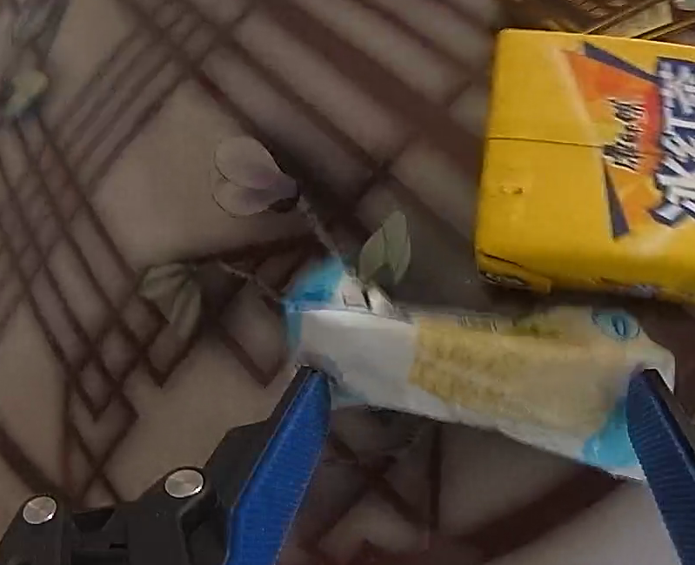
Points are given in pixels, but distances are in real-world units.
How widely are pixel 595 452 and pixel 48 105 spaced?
253 millimetres

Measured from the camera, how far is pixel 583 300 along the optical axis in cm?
12.7

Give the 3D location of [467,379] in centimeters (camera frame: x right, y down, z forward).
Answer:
(2.6, 2.1, 11.5)

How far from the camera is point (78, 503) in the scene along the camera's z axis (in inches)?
6.74

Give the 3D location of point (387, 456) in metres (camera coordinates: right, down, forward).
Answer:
(0.009, 0.047, 0.141)

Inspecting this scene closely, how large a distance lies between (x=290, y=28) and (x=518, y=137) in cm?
10.9

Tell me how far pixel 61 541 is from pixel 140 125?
158 millimetres

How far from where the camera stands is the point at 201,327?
0.541 feet

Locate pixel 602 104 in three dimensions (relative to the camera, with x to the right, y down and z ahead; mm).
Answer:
(54, -39, 102)

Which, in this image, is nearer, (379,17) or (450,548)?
(450,548)

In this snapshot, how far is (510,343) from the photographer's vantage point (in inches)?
4.40

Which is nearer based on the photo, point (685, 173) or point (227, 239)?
point (685, 173)

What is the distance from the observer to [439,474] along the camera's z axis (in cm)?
13.6

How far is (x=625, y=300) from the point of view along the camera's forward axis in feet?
0.42

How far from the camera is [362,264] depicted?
0.15m

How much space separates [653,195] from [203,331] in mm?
132

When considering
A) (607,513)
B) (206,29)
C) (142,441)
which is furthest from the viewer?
(206,29)

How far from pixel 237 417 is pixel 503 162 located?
106mm

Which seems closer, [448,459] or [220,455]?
[220,455]

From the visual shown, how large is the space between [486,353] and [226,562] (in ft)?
0.23

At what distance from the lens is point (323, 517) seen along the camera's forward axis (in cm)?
14.4

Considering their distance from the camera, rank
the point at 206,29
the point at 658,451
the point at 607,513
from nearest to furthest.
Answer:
the point at 658,451 < the point at 607,513 < the point at 206,29

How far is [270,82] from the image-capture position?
17.4 cm
